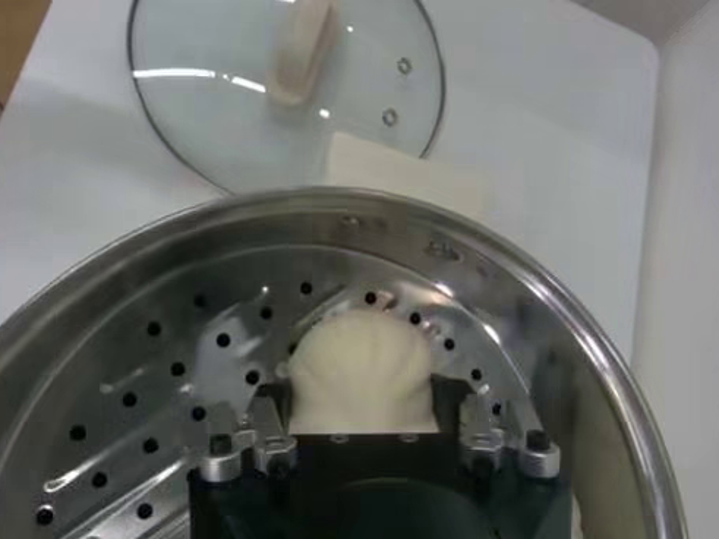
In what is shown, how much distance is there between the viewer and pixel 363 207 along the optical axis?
0.791ft

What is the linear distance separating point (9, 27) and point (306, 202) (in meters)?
1.268

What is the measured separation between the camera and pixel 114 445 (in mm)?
211

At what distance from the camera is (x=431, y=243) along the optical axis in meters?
0.230

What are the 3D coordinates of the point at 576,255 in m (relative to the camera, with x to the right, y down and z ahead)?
(0.213, -0.013, 0.484)

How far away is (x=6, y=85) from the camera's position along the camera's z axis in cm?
106.0

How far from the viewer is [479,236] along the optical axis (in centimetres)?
22.1

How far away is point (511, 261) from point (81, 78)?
0.370 m

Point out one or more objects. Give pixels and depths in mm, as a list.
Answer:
- perforated tray (131,410): 217 mm

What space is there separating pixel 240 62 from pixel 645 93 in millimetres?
442

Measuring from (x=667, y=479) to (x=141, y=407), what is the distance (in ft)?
0.795

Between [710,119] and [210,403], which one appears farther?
[710,119]

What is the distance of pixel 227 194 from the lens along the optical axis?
40.1 centimetres

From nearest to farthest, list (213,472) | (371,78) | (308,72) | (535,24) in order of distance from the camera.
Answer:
(213,472), (308,72), (371,78), (535,24)

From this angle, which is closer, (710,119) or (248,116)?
(248,116)

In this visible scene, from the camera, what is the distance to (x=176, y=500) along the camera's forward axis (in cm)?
23.4

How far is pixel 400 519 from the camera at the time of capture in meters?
0.127

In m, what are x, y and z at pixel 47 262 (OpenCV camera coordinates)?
(-0.235, -0.005, 0.352)
